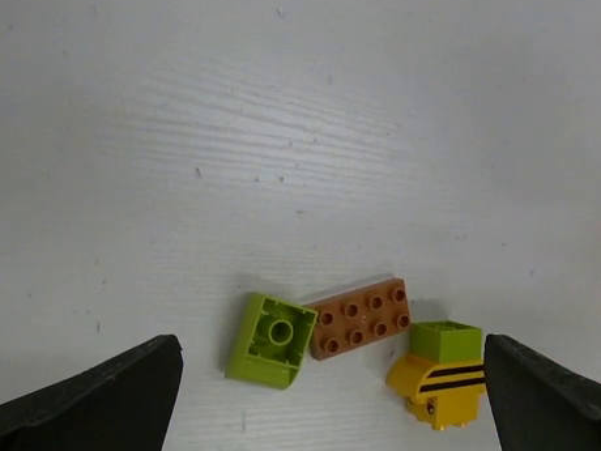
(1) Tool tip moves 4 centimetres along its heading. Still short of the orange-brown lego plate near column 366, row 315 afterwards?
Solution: Yep
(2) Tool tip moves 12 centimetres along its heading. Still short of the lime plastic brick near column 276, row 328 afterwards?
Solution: Nope
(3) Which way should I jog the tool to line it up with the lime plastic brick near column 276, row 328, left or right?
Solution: left
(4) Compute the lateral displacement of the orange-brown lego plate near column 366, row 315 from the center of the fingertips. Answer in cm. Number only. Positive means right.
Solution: 1.6
